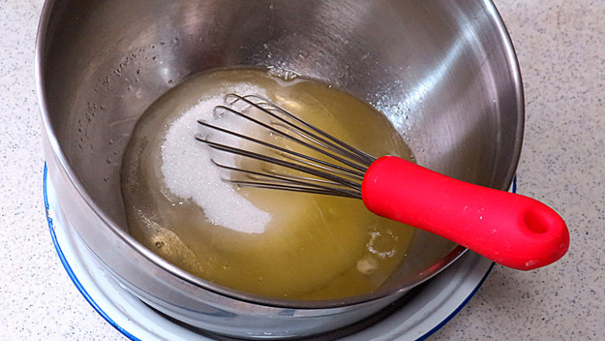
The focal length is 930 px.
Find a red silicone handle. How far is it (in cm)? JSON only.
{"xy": [467, 213], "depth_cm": 48.8}
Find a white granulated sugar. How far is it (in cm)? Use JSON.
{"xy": [203, 173], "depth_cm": 64.1}
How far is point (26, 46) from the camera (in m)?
0.670
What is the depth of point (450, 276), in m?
0.584
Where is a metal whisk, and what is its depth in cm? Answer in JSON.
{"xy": [394, 187], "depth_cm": 51.7}
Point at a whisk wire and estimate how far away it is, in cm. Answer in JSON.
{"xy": [288, 158], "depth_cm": 60.4}
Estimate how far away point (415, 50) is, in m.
0.669
